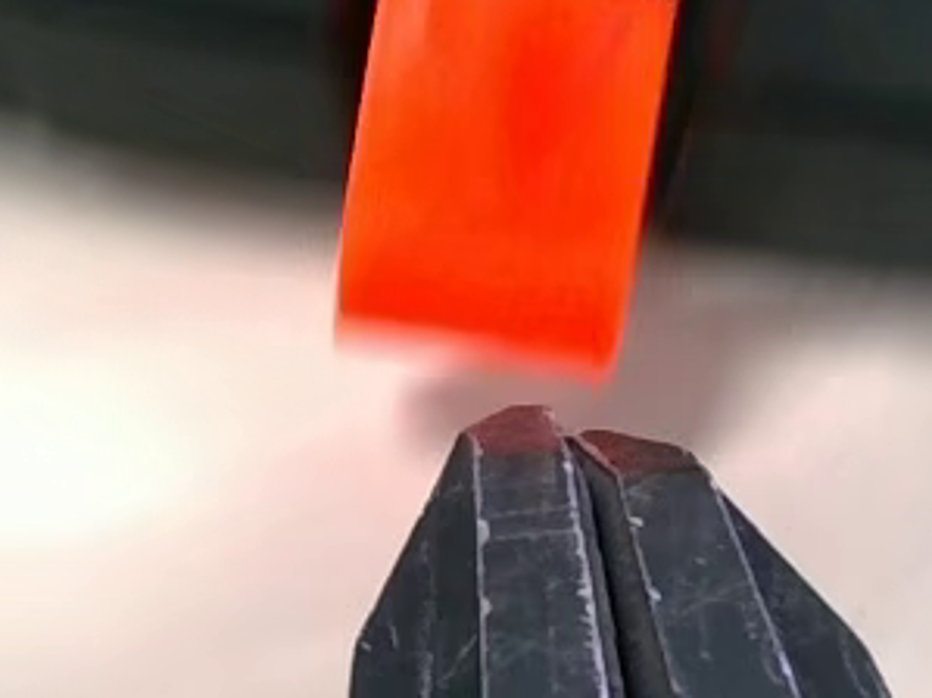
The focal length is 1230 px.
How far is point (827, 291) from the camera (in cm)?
14.2
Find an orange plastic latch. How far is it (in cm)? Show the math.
Position in the image: (515, 54)
Edge pixels: (361, 119), (650, 165)
Span in pixels = √((650 − 361)² + (165 − 119)²) = 293 px
Real span ≈ 2.5 cm
Depth = focal length × real span / span in pixels = 1230 × 2.5 / 293 = 10.5 cm
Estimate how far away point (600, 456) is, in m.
0.09
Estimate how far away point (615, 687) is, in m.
0.07
